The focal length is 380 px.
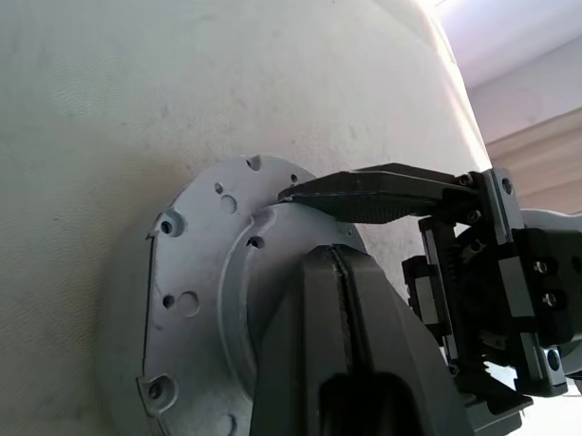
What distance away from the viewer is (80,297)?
0.344 feet

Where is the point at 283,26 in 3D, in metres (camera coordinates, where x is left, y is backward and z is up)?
(0.005, -0.249, 0.128)

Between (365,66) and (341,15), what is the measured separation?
0.049 m

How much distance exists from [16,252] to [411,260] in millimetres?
143

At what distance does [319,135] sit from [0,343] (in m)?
0.193

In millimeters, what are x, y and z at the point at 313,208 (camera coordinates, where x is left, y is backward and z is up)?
(-8, -128, 3)

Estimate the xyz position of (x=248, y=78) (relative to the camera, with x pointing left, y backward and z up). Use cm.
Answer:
(2.3, -20.3, 7.6)

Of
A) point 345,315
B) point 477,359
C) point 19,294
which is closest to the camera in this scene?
point 345,315

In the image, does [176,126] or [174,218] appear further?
[176,126]

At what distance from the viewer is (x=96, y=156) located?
0.400 feet

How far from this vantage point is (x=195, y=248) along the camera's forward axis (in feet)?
0.316

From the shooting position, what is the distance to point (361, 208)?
130 mm

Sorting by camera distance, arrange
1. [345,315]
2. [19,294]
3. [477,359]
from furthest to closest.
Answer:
1. [477,359]
2. [19,294]
3. [345,315]

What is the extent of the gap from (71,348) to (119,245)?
0.104 ft

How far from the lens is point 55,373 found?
0.097 m

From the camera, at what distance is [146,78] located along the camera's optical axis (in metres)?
0.149

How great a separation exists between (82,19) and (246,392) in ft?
0.459

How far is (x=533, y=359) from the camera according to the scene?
0.123 meters

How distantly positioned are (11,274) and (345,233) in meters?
0.102

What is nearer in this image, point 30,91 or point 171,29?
point 30,91

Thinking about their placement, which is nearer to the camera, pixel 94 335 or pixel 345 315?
pixel 345 315

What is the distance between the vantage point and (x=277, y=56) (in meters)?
0.231

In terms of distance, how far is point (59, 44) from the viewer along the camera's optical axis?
126 millimetres
